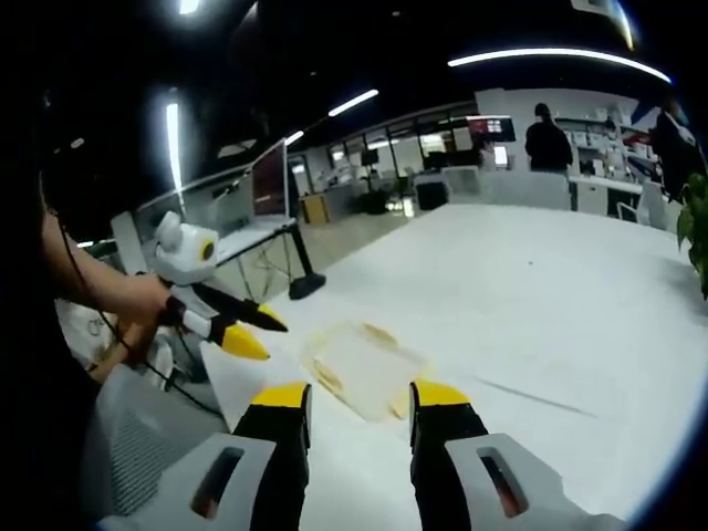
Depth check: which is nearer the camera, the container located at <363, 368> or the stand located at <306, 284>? the container
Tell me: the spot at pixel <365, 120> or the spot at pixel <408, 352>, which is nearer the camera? the spot at pixel <408, 352>
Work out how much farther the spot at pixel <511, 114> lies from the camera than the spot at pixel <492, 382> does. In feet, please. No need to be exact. approximately 10 ft
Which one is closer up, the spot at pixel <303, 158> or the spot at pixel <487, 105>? the spot at pixel <487, 105>
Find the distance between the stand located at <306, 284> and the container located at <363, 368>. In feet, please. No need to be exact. approximately 1 ft
